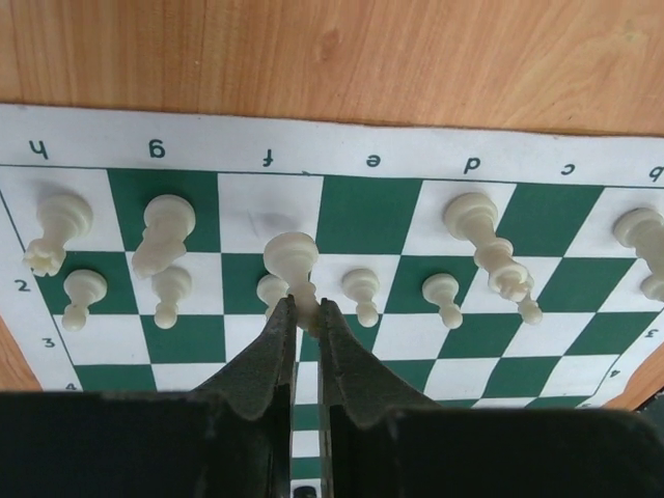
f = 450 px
Measured from the camera, point (154, 253) is 14.2 cm away.
The distance from the camera to point (495, 49) comes out to 13.9 cm.
Comparing point (18, 348) with point (101, 136), the object at greater depth is point (18, 348).
Point (0, 282) has a depth from the camera of 17.4 cm.
Between point (429, 101) and point (146, 384), the one closer to the camera is point (429, 101).
